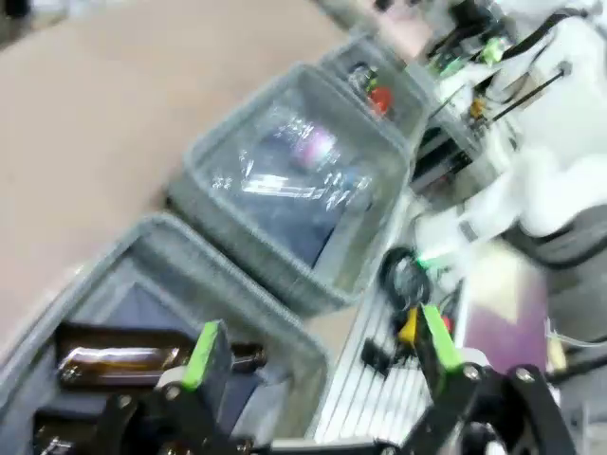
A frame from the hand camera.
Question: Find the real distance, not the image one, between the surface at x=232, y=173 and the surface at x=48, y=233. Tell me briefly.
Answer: Best guess: 230 mm.

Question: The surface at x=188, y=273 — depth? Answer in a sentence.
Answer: It's 291 mm away.

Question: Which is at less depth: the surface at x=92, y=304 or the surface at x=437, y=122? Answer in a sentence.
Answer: The surface at x=92, y=304 is nearer.

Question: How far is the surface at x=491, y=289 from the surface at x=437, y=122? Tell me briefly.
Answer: Around 1112 mm, point to point.

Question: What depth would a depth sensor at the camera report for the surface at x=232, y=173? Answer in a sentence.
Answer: I'd estimate 418 mm.

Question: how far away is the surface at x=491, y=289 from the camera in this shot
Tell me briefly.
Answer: Maybe 888 mm.

